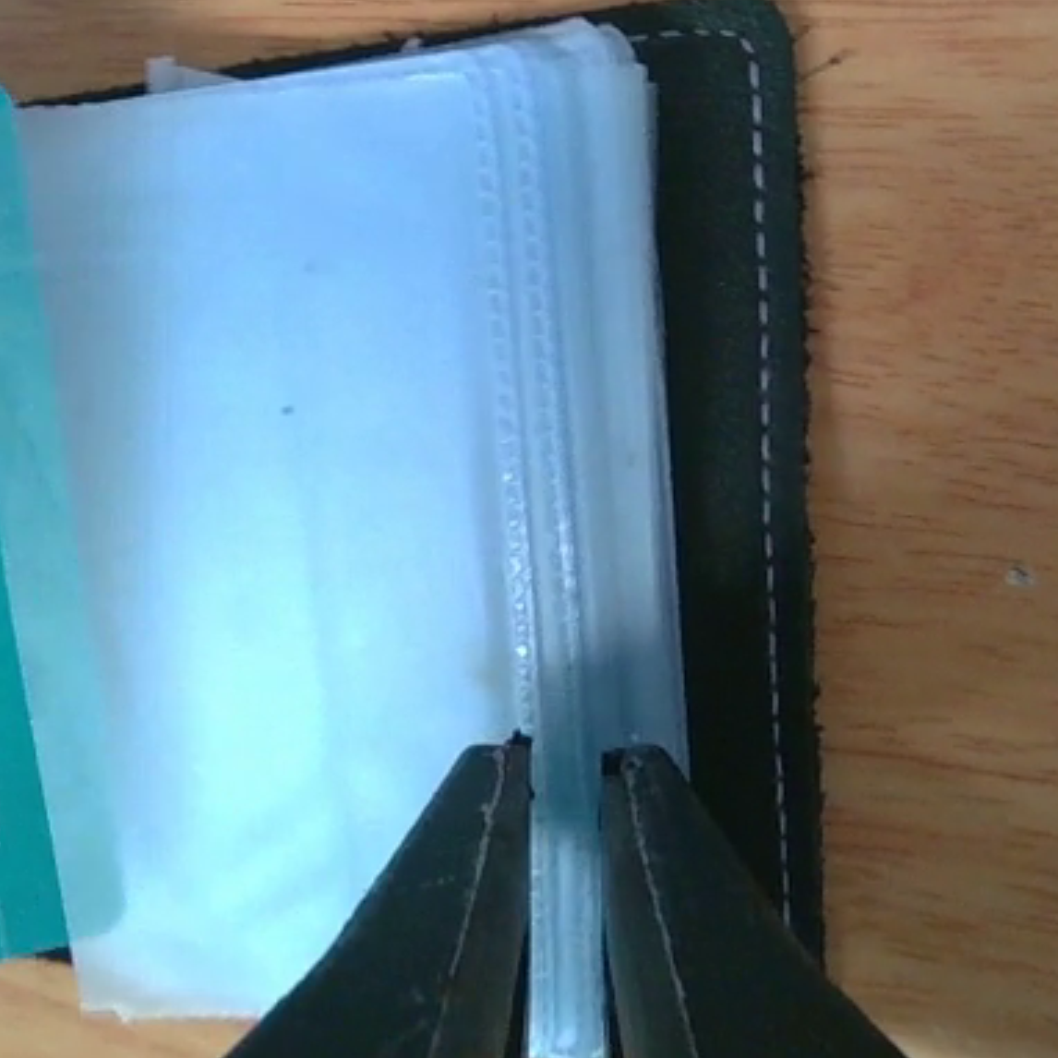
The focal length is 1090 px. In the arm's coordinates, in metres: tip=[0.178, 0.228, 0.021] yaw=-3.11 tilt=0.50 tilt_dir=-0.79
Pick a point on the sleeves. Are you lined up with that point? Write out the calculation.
Sleeves: pixel (347, 483)
Where the gripper would land: (573, 793)
Error right in the picture ≈ -0.021 m
Error up in the picture ≈ 0.027 m
Picture right, in the arm's axes = (cos(yaw), sin(yaw)) = (cos(-3.11), sin(-3.11)) = (-1.000, -0.032)
Picture up, in the arm's axes = (-sin(yaw), cos(yaw)) = (0.032, -1.000)
Move = error right · picture right + error up · picture up = -0.021 · (-1.000, -0.032) + 0.027 · (0.032, -1.000) = (0.022, -0.026) m
New position = tip + move = (0.178, 0.228) + (0.022, -0.026) = (0.200, 0.202) m
Distance to move = √(0.022² + (-0.026)²) = 0.034 m
Lined up (within 0.02 m)? 0.034 ≥ 0.02, so no
